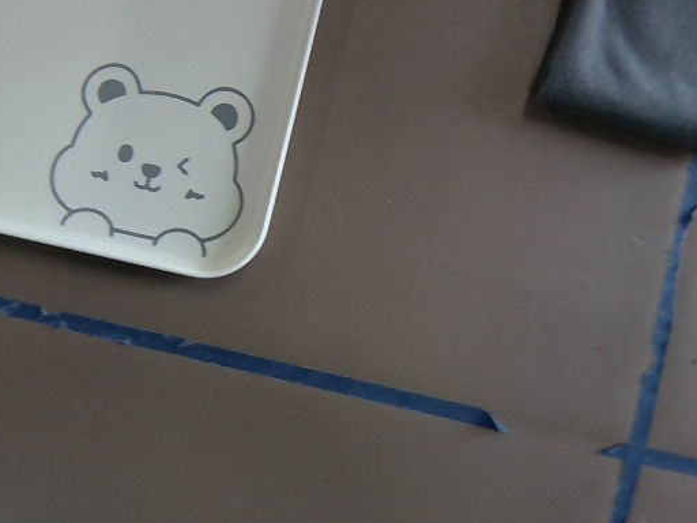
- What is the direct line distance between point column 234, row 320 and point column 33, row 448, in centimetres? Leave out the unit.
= 13
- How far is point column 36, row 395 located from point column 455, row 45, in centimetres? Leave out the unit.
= 31
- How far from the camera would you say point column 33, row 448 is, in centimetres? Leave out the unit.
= 35
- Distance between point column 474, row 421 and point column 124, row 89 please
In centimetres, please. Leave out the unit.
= 28
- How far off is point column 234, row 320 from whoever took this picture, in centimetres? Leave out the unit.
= 36
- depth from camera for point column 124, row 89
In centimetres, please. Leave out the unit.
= 36
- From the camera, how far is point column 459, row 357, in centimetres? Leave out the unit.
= 36
